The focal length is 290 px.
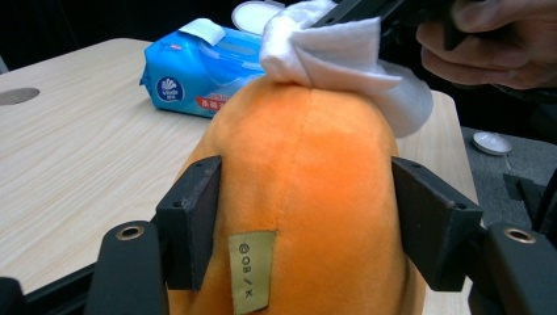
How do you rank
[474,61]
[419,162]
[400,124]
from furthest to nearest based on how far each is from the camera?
1. [419,162]
2. [474,61]
3. [400,124]

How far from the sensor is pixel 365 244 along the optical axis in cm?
7.5

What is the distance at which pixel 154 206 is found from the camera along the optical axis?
21.8 cm

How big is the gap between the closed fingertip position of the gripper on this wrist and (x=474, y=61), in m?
0.124

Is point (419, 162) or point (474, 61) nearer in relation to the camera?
point (474, 61)

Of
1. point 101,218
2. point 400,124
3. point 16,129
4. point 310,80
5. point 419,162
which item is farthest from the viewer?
point 16,129

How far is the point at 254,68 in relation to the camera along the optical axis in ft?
0.958

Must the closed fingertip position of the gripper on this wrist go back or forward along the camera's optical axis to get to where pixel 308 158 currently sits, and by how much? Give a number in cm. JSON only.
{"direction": "back", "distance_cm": 3.3}

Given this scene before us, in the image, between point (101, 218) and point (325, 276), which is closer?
point (325, 276)

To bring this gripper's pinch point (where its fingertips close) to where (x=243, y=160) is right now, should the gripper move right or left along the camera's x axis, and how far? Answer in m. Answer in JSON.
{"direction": "left", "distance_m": 0.020}

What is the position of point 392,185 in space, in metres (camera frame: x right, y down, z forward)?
(0.035, 0.009, 0.087)

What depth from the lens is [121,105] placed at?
1.111ft

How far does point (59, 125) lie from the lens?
0.301m

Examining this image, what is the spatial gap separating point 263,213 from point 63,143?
29.0 cm

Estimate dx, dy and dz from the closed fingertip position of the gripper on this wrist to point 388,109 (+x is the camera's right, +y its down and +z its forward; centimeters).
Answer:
(3.5, -2.7, 0.1)

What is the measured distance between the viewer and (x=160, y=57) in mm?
295

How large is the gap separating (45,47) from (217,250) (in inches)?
70.25

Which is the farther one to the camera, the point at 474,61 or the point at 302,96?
the point at 474,61

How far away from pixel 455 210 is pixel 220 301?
6.4 cm

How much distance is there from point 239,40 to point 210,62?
6.2 centimetres

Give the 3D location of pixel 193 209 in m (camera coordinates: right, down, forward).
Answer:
(-0.020, 0.012, 0.068)

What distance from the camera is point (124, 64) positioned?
0.438 m

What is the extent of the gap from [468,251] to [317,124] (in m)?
0.050

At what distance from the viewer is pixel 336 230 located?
0.074 metres

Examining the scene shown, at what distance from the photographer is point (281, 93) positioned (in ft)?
0.293

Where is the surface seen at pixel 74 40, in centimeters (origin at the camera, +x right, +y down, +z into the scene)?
(-91.3, -52.7, 126.4)

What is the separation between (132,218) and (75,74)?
0.317 m
